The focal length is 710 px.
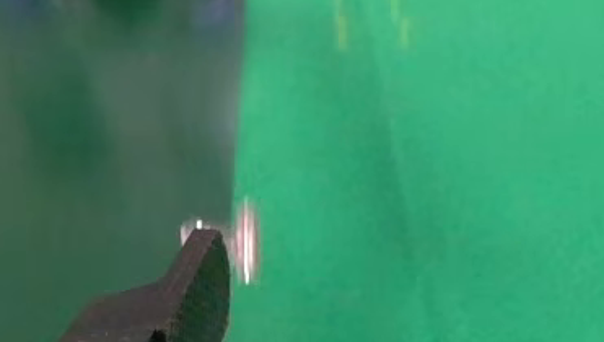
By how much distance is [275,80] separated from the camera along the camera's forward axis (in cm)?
83.4

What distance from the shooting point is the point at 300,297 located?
0.614 meters

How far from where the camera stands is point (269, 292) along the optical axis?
0.620 metres

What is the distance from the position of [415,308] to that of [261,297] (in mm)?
133

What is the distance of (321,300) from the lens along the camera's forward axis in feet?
2.003

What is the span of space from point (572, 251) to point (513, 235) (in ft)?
0.186

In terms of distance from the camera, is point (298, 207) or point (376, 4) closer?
point (298, 207)

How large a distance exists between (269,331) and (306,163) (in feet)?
0.660

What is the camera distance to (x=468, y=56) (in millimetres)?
863

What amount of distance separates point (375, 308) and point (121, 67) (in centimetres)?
149.9

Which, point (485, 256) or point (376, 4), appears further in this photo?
point (376, 4)

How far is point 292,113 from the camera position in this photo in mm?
792

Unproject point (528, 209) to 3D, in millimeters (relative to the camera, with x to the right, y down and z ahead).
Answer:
(222, 37, 673)

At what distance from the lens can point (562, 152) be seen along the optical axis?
729mm

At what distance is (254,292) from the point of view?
2.035ft

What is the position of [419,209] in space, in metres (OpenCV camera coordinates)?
(0.115, 0.037, 0.681)

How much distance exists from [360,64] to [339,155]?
161mm

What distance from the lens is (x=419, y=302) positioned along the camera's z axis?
1.977ft

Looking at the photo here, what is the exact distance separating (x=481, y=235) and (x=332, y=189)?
0.152m

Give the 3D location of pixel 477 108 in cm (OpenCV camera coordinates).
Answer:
(20.0, -7.1, 79.0)
